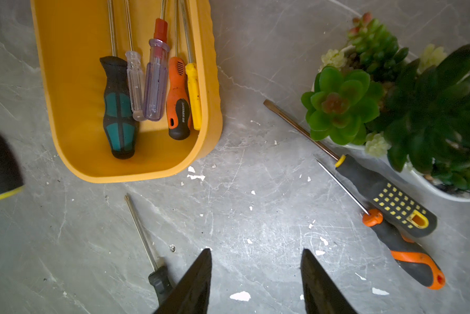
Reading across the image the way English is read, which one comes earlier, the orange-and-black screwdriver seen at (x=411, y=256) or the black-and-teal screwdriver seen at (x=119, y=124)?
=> The black-and-teal screwdriver.
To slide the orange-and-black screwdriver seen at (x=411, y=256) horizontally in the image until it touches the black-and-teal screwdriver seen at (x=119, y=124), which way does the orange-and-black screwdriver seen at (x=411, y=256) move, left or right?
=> Left.
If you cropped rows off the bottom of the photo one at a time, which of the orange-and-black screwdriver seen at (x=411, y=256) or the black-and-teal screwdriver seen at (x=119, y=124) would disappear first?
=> The orange-and-black screwdriver.
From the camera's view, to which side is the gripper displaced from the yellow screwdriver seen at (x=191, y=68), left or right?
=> Right.
